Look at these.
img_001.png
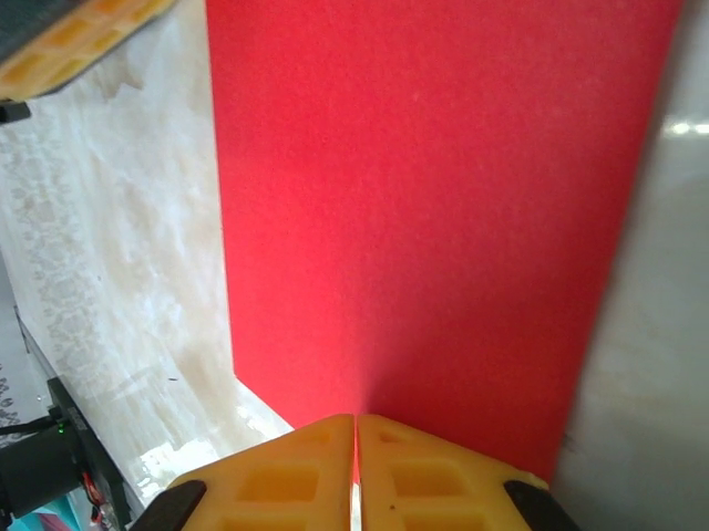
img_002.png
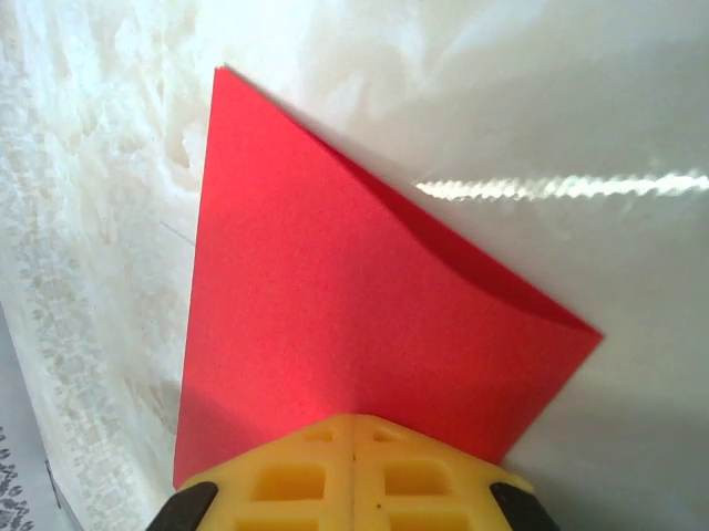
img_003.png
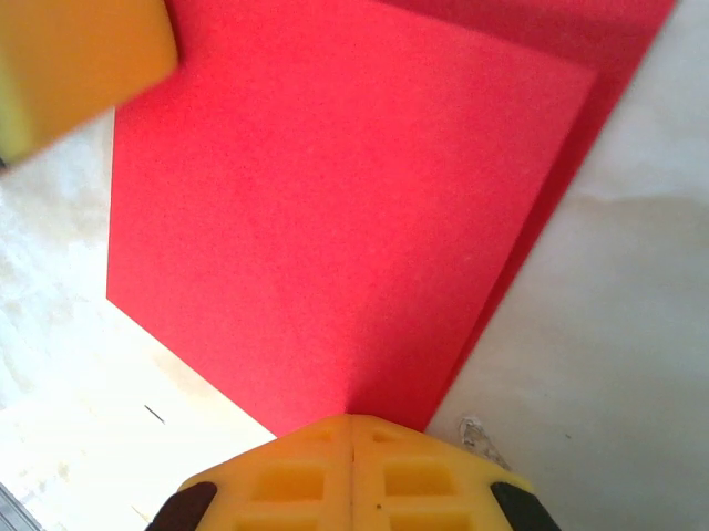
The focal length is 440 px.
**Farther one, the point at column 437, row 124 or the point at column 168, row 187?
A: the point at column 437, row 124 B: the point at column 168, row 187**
B

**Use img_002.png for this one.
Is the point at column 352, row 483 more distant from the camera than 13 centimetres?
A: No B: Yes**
A

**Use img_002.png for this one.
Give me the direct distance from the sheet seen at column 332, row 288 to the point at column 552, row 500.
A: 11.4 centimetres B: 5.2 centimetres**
B

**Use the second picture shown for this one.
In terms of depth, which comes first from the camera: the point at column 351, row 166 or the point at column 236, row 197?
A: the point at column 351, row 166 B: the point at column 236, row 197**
A

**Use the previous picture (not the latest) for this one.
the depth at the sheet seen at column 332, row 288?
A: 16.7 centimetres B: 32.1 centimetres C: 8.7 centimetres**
C

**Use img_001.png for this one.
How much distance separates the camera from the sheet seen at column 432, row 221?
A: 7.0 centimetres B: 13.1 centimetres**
A

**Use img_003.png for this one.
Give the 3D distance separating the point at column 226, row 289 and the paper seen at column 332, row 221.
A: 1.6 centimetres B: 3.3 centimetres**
B

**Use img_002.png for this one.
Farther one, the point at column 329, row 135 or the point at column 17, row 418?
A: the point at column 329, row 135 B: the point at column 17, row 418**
B

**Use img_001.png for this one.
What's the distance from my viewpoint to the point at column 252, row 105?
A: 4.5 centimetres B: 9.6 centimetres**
B

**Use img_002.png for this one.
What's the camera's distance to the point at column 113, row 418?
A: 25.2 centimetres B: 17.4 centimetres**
A

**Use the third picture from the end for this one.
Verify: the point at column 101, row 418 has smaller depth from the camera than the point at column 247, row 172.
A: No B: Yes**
A

